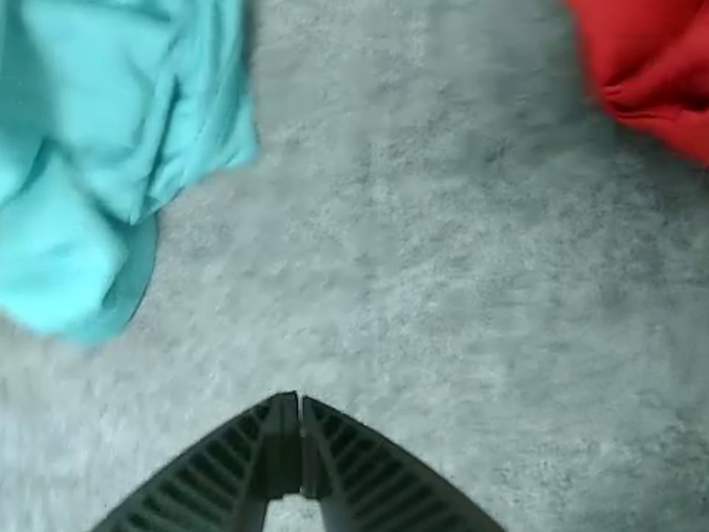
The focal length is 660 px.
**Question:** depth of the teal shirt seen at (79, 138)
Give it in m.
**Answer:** 0.216 meters.

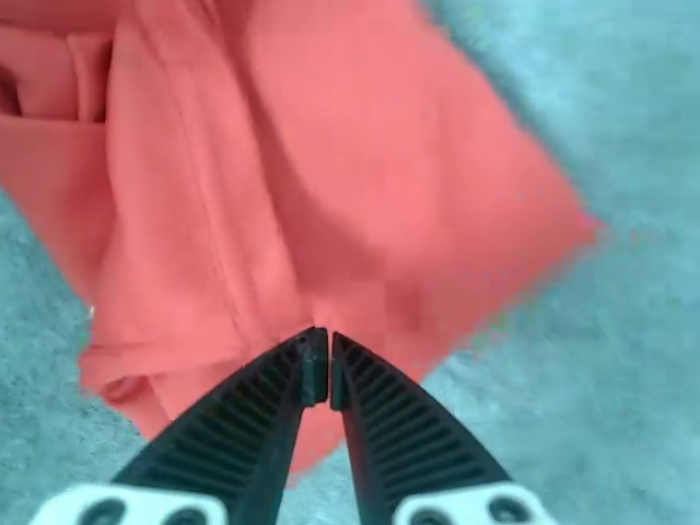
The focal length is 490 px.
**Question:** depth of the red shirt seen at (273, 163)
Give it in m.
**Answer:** 0.151 meters.

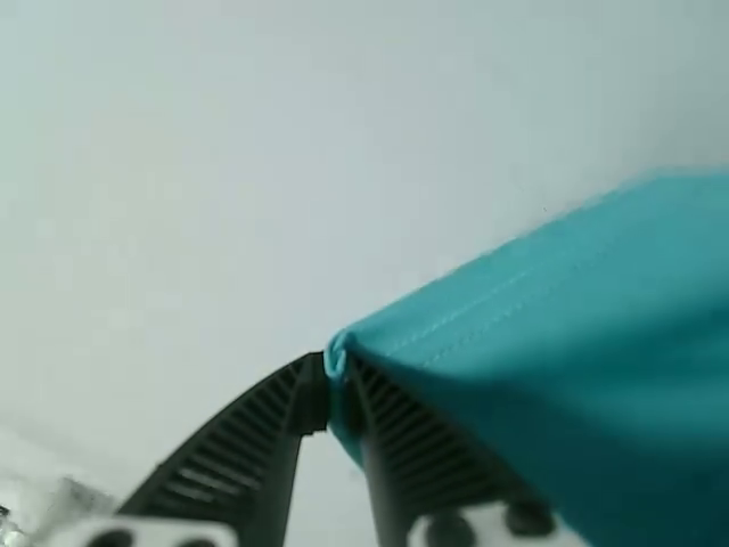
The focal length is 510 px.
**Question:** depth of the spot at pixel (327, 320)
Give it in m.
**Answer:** 0.330 meters.

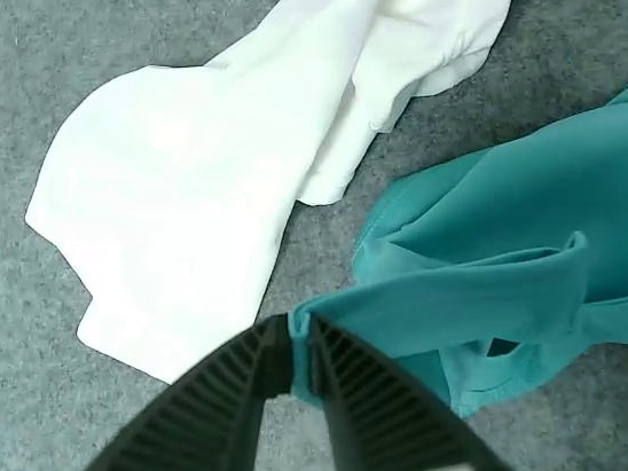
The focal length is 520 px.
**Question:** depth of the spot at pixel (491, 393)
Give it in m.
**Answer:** 0.220 meters.

